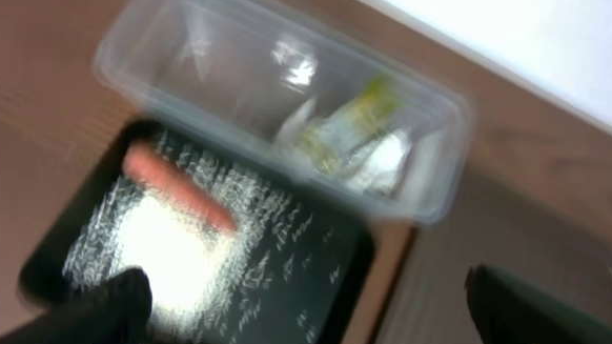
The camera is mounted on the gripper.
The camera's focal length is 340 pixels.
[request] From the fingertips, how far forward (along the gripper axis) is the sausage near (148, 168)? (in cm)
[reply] 21.7
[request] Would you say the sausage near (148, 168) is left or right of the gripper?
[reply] left
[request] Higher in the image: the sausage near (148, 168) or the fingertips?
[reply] the sausage near (148, 168)
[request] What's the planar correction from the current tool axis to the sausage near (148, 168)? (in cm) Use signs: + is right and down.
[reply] (-14.9, 7.6)
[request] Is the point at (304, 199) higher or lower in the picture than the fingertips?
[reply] higher
